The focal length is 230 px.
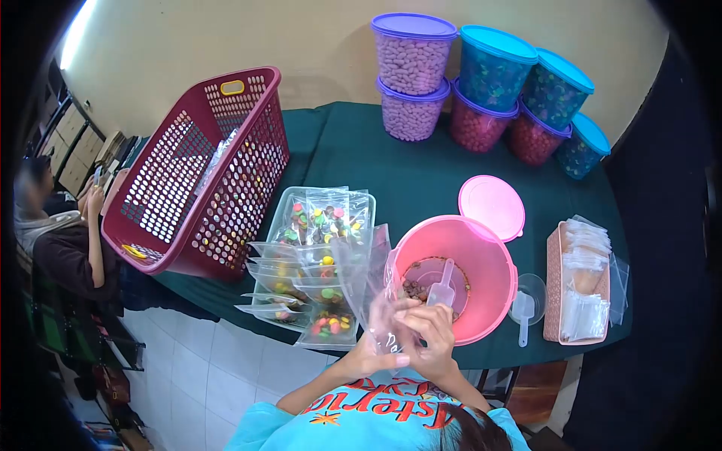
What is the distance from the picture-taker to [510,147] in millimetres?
630

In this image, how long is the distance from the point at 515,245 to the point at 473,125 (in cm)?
34.6

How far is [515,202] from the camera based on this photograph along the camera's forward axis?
1.777 feet

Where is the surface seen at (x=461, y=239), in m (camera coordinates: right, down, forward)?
(0.232, 0.051, 0.532)

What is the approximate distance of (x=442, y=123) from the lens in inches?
27.02

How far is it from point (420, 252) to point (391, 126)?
14.88 inches

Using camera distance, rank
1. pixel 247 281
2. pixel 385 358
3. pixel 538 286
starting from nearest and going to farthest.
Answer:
pixel 385 358 → pixel 538 286 → pixel 247 281

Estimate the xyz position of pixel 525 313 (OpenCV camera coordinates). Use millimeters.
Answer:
(377, 226, 421)

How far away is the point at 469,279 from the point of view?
0.477 m

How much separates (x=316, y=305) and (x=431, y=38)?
64.2 cm

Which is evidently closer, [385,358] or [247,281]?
[385,358]

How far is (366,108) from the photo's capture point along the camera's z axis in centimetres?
74.4

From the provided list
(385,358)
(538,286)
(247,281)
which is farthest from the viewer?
(247,281)

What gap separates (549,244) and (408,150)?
1.631 feet

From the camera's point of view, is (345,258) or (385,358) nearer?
(385,358)

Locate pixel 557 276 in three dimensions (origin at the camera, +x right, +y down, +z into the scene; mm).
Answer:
(464, 142, 404)

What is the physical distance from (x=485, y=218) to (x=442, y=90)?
0.364 m

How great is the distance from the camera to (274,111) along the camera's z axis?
50.3 centimetres

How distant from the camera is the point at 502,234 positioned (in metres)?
0.518

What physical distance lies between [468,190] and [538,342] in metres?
0.456

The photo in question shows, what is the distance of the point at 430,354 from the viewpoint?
22.1 cm

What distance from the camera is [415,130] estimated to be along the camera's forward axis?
2.069ft
